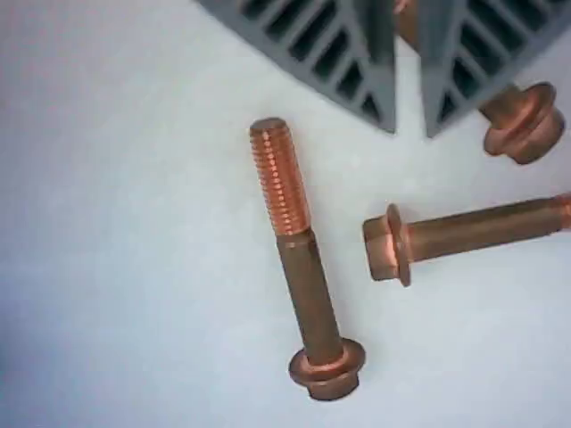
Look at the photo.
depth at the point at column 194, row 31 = 260 millimetres
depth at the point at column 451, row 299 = 206 millimetres
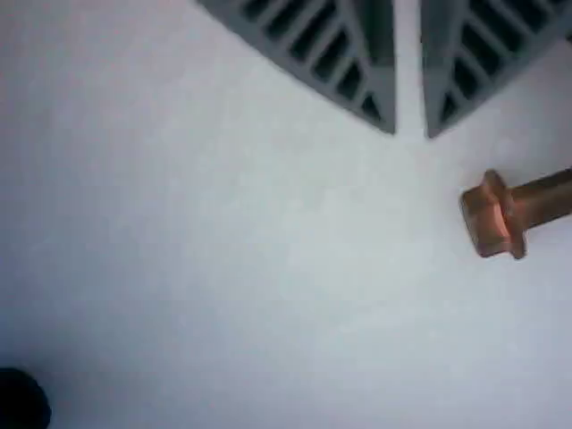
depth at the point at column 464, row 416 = 162 millimetres
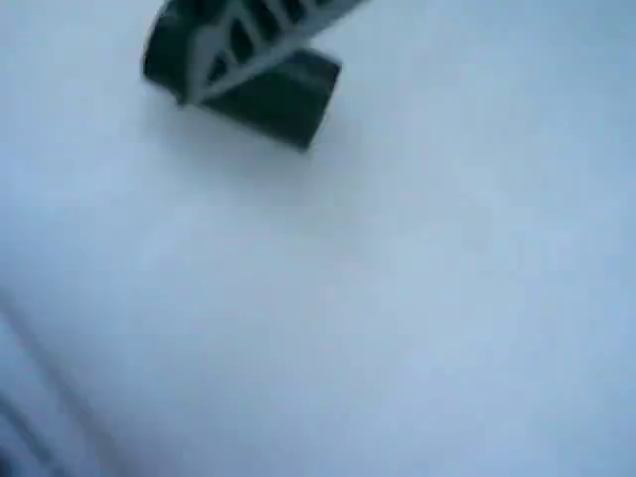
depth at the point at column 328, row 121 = 209 millimetres
